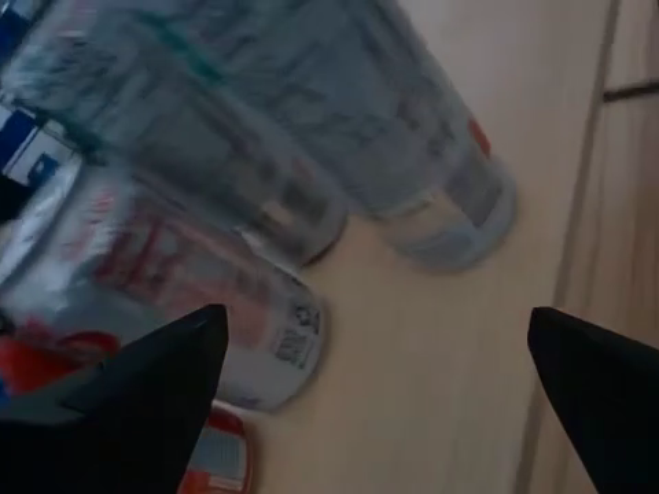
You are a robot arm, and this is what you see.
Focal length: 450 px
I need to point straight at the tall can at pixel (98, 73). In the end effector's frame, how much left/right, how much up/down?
9.9 cm left / 6.2 cm up

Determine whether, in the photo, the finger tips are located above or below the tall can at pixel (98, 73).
below

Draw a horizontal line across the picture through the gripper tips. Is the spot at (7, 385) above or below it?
below

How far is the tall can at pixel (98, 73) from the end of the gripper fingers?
about 13.9 cm

